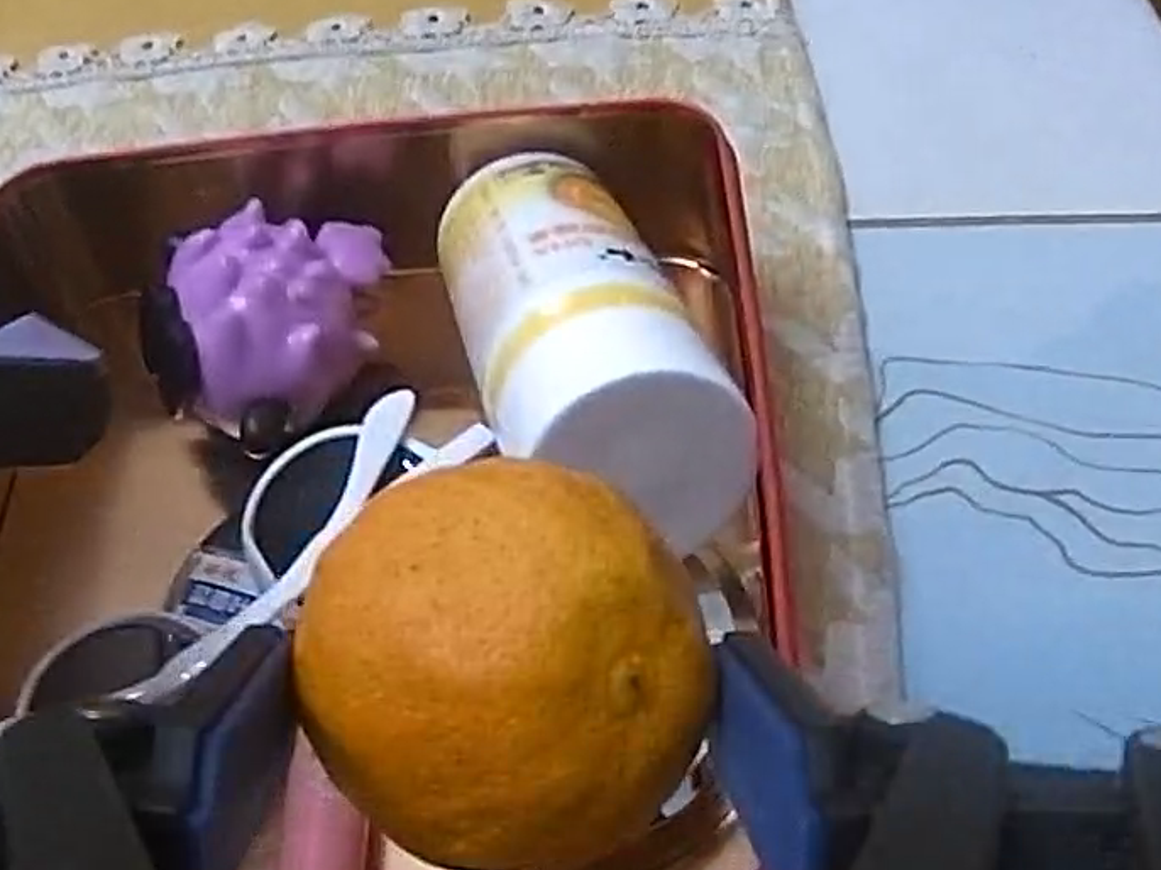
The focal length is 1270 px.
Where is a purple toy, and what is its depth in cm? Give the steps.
Pixel: (247, 317)
Endpoints: (142, 298), (374, 352)
Span in pixels = √((374 - 142)² + (352 - 298)²) = 238 px
Actual span ≈ 5.6 cm
Depth = focal length × actual span / span in pixels = 1270 × 5.6 / 238 = 29.9 cm
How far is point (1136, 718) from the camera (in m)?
0.238
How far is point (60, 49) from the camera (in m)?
0.442
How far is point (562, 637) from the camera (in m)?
0.123
